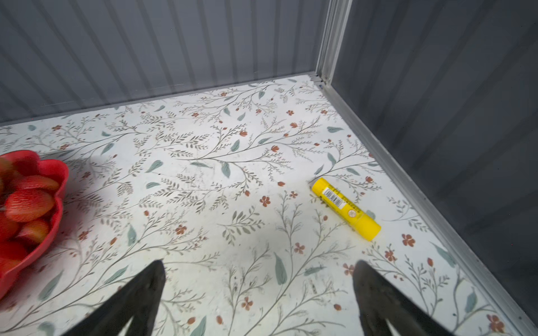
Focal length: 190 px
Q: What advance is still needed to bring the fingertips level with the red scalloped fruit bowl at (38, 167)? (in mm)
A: 193 millimetres.
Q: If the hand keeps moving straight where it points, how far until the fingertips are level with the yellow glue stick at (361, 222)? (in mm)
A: 123 millimetres.
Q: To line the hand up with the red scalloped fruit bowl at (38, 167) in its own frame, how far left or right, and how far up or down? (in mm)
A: 330 millimetres left and 45 millimetres down.
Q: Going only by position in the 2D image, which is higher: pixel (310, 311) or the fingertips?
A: The fingertips.
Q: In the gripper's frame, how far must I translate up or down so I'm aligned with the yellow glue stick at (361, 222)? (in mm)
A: 86 millimetres down.
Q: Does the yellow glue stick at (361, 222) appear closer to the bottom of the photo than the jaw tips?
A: No.
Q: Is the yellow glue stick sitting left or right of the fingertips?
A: Right.
